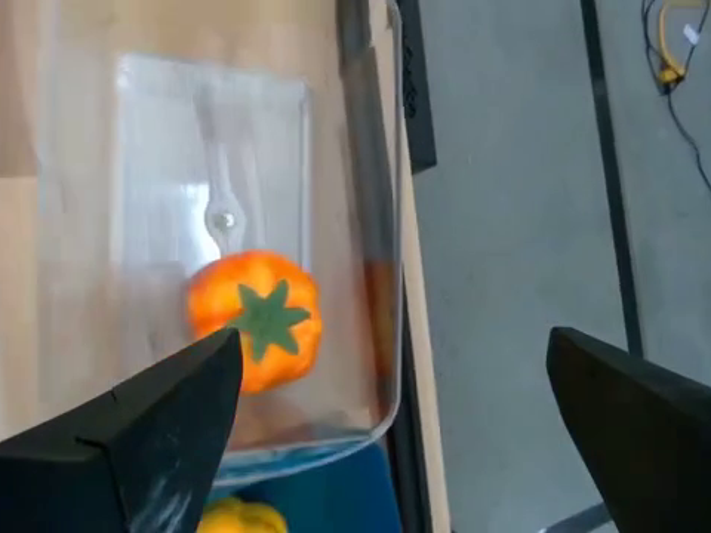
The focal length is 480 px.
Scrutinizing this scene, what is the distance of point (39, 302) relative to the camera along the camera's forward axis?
0.266 m

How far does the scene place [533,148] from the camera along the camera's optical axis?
59.67 inches

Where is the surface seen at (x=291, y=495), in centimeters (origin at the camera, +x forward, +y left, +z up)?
(29.2, 4.0, -14.1)

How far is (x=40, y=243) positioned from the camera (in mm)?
268

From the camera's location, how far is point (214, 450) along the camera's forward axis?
3.49 inches

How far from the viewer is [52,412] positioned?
26.7 cm

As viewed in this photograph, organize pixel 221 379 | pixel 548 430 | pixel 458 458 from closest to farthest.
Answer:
pixel 221 379, pixel 458 458, pixel 548 430

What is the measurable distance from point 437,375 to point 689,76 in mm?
1537

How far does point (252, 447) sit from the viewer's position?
308mm

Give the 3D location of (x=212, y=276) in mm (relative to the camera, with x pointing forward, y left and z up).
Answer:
(256, 77, -5)

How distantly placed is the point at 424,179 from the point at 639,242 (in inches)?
34.88

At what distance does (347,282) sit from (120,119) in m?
0.177

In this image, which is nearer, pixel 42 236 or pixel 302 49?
pixel 42 236

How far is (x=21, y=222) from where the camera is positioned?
0.265 meters

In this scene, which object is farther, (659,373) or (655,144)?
(655,144)

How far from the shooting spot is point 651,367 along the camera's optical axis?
0.083 meters

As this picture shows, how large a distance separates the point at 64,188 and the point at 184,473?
0.832 feet

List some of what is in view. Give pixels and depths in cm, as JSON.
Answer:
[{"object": "tomato", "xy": [258, 317], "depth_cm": 25.1}]
